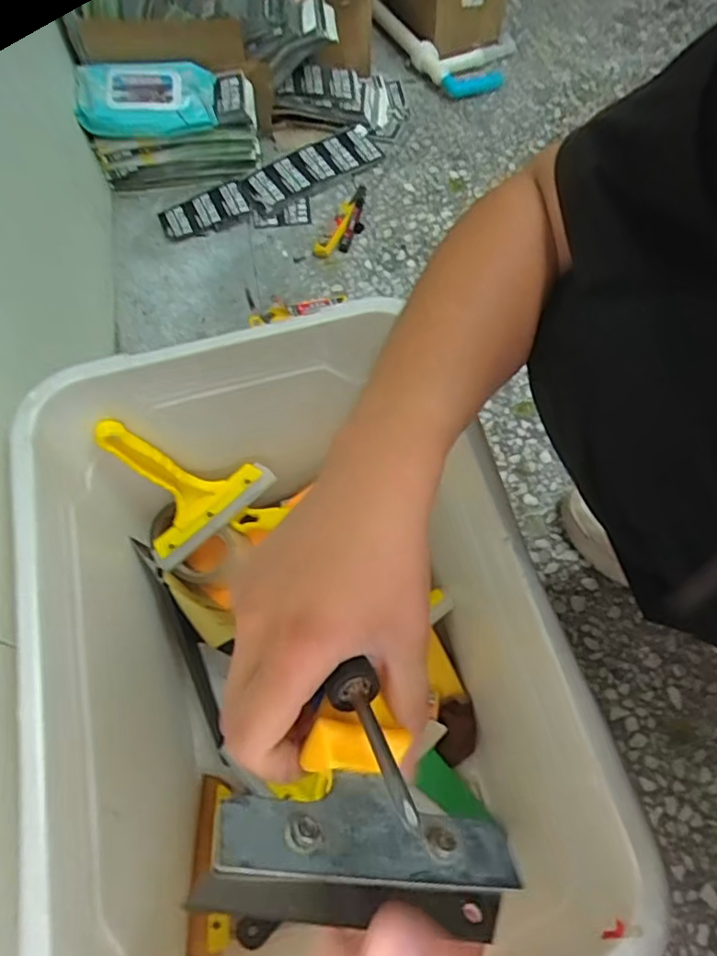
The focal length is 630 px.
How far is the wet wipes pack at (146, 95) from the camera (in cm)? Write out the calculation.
Edge pixels: (75, 102), (214, 98)
Physical span ~ 19.7 cm
Apparent span = sqrt((214 - 75)**2 + (102 - 98)**2) = 139 px
Depth = focal length * physical span / apparent span = 630 * 19.7 / 139 = 89.3 cm
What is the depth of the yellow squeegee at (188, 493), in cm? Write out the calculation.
Edge pixels: (101, 420), (203, 544)
Physical span ~ 14.5 cm
Apparent span = sqrt((203 - 101)**2 + (544 - 420)**2) = 161 px
Depth = focal length * physical span / apparent span = 630 * 14.5 / 161 = 56.7 cm
